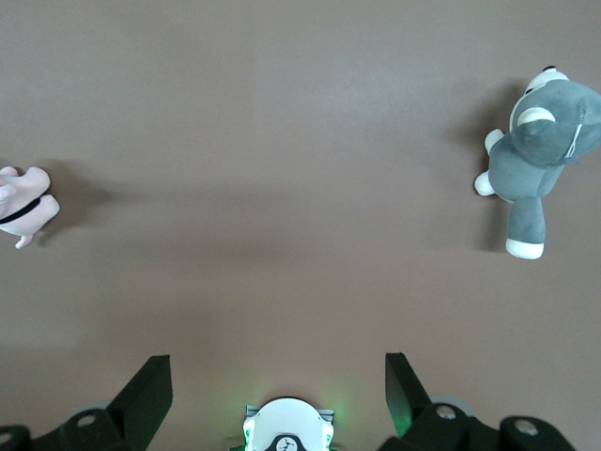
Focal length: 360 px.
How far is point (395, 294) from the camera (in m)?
0.691
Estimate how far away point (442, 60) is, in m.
0.588
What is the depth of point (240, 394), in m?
0.753
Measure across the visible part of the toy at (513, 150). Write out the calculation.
Actual size ≈ 12.4 cm
Edge pixels: (486, 136), (559, 174)
Size in pixels = √((559 - 486)² + (174 - 136)²) = 82 px
